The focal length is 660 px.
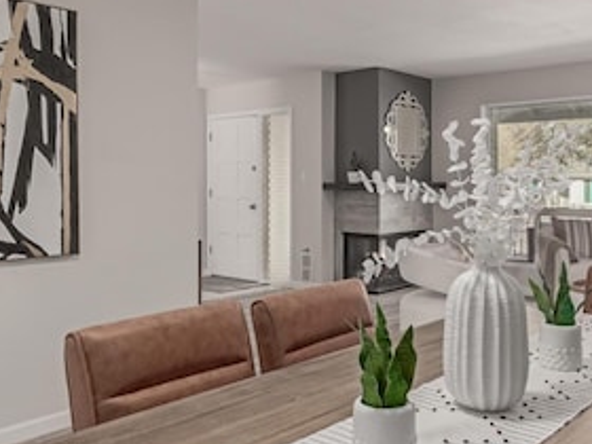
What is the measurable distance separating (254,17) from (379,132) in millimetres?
2316

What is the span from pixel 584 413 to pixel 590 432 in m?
0.11

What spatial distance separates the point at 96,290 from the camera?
343cm

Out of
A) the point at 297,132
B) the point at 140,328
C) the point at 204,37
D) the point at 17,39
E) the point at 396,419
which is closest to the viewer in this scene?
the point at 396,419

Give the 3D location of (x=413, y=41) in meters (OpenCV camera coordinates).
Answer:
(0.99, -1.52, 5.37)

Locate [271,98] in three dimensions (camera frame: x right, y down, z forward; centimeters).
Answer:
(-26, -143, 753)

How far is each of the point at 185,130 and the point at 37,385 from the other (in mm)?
1464

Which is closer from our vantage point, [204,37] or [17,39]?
[17,39]

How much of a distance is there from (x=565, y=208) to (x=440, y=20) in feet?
9.42

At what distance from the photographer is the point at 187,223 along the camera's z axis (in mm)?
3784

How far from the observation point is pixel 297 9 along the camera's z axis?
4438 millimetres

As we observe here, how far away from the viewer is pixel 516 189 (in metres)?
1.37

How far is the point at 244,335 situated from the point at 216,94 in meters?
6.81

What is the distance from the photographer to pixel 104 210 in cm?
343

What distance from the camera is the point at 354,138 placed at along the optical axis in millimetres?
6929

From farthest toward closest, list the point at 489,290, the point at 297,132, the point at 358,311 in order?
the point at 297,132
the point at 358,311
the point at 489,290

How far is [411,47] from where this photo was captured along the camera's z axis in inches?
222

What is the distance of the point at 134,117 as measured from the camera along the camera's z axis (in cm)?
351

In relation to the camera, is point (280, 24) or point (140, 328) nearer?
point (140, 328)

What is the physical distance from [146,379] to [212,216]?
6882mm

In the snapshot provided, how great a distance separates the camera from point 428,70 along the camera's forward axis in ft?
22.4

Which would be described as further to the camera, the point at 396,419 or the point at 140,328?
the point at 140,328

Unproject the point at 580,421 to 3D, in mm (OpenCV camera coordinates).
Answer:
(568, 395, 1301)
